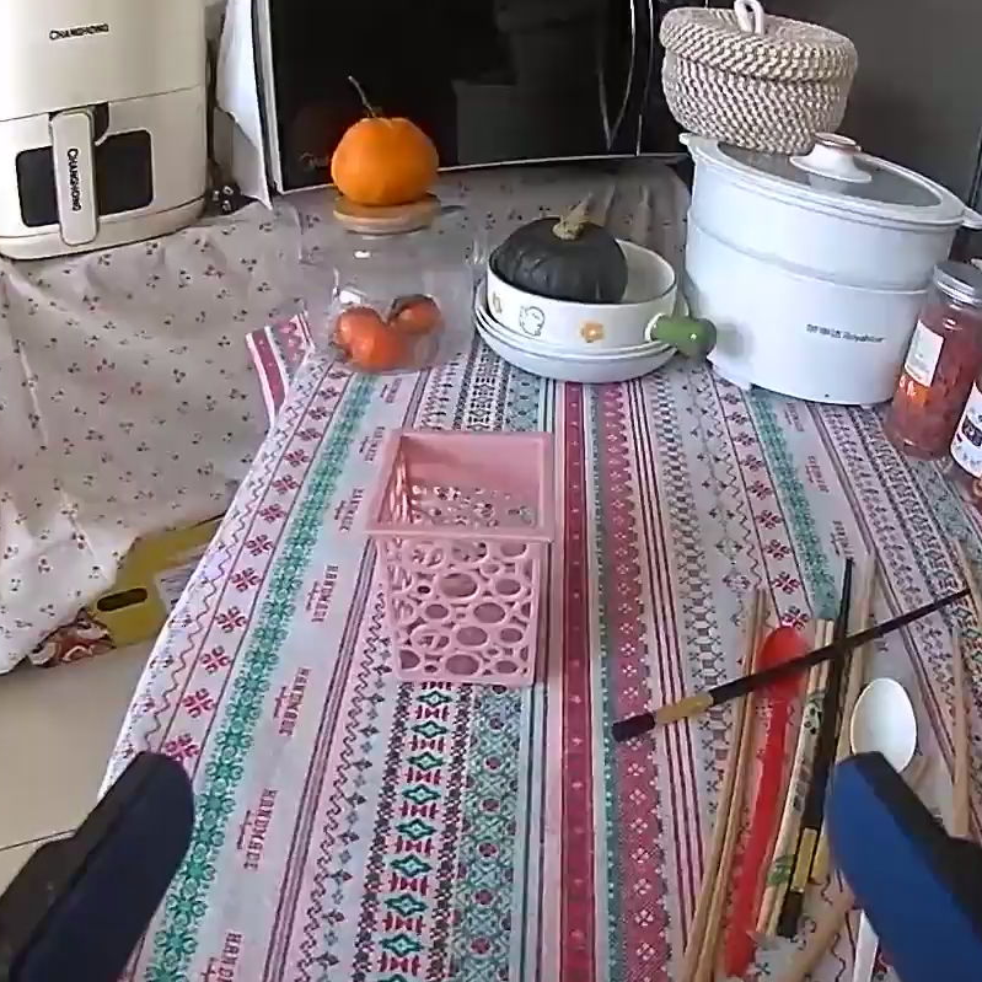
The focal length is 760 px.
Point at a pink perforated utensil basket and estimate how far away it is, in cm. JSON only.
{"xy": [481, 601], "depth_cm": 32.3}
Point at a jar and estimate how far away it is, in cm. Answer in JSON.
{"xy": [953, 329], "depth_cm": 45.0}
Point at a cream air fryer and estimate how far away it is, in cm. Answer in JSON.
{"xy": [92, 63], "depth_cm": 46.7}
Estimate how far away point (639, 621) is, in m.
0.393
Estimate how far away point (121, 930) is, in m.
0.076
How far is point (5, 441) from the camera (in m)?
0.608
